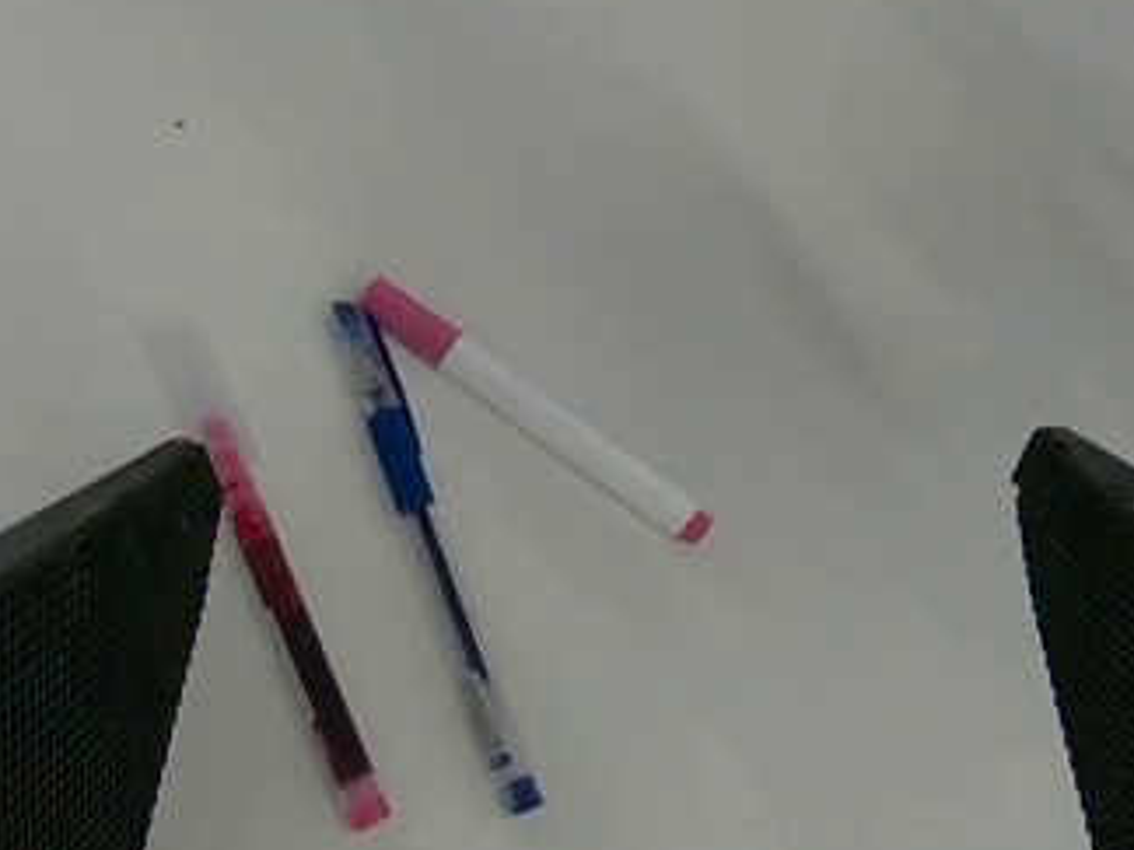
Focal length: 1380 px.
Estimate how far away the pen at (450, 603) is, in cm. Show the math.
Real size ≈ 15.0 cm
Edge pixels: (348, 301), (522, 814)
Size in pixels = √((522 - 348)² + (814 - 301)²) = 542 px
Depth = focal length · real size / size in pixels = 1380 · 15.0 / 542 = 38.2 cm
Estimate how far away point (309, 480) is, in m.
0.373
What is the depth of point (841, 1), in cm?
57.5
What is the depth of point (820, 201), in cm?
50.7
